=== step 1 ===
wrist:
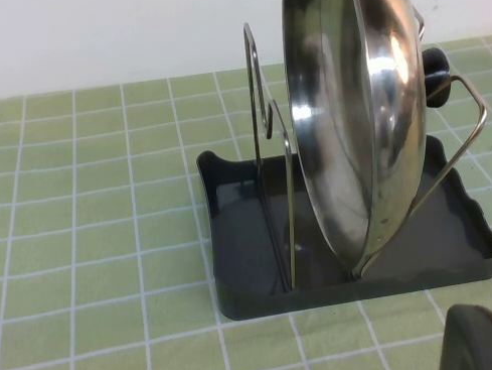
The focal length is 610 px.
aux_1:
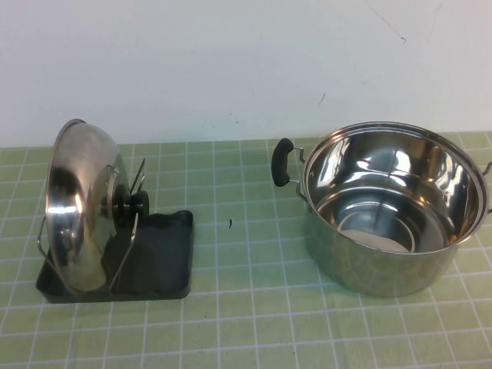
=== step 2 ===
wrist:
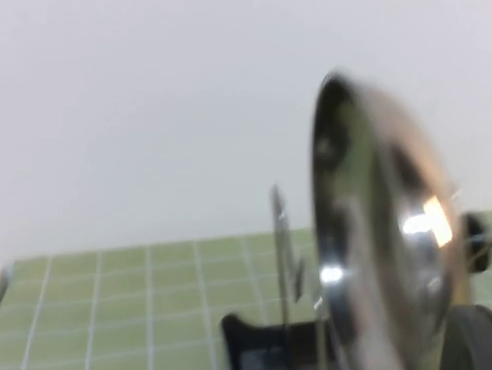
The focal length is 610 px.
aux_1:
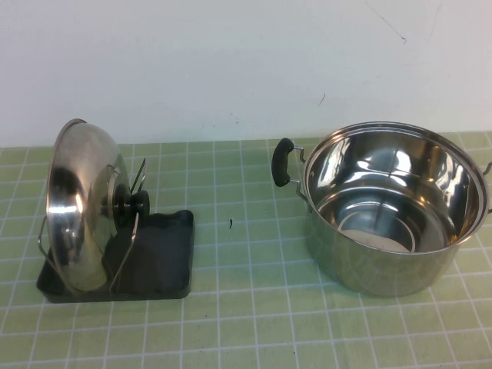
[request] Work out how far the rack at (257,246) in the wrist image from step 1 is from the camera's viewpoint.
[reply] 46.5cm
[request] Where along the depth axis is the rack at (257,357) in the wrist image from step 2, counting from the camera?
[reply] 46.7cm
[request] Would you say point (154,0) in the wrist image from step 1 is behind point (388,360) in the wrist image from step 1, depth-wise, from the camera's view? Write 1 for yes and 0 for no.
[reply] 1
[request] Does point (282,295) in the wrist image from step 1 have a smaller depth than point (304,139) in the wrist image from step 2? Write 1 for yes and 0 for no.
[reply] 1
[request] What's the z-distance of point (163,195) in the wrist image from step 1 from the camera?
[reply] 51.4cm
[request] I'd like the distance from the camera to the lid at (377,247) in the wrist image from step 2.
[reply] 42.5cm
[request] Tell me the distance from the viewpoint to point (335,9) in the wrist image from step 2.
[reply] 53.9cm
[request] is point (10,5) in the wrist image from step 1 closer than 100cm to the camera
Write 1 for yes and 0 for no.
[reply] 1
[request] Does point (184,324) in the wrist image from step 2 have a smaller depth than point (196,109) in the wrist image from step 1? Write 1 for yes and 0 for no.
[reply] 1
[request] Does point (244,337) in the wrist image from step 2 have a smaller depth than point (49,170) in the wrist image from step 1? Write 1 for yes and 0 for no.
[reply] 1
